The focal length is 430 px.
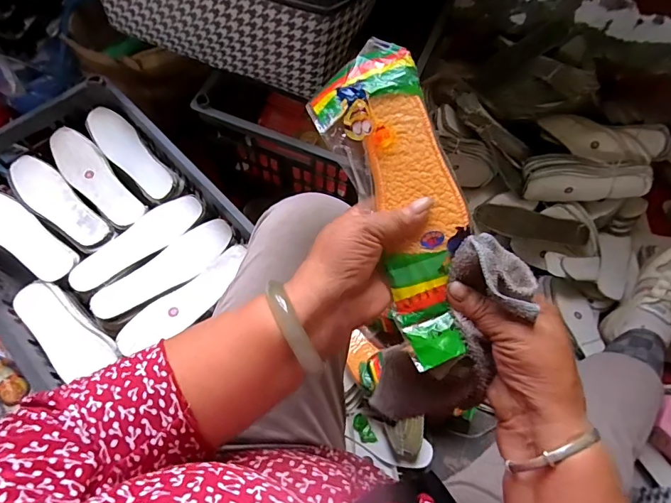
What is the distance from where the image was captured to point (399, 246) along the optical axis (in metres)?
0.322

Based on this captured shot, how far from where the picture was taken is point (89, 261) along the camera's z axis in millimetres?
655

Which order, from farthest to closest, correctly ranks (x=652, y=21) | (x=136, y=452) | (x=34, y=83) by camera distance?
(x=652, y=21) → (x=34, y=83) → (x=136, y=452)

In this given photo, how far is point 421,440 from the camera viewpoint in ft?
2.323

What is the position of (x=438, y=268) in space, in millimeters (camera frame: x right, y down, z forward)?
(77, 13, 322)

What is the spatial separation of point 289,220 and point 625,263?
2.673ft

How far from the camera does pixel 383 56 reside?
1.134 feet

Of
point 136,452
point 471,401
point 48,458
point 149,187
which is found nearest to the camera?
point 48,458

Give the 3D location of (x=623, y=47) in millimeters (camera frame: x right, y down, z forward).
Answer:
(654, -464, 997)

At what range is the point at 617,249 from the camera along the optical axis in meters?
0.940

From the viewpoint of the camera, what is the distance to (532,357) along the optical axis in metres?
0.280

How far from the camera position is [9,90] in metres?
0.826

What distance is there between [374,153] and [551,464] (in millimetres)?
239

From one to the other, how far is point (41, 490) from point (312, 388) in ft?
0.802

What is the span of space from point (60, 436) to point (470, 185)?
32.95 inches

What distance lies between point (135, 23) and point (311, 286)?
26.42 inches

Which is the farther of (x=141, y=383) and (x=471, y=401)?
(x=471, y=401)

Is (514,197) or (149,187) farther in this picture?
(514,197)

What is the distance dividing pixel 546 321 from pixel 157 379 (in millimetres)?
266

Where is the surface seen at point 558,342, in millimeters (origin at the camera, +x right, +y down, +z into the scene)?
(147, 60, 289)

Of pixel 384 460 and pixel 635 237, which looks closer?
pixel 384 460

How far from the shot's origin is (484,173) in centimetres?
91.0

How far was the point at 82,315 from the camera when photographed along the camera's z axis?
62.4 centimetres
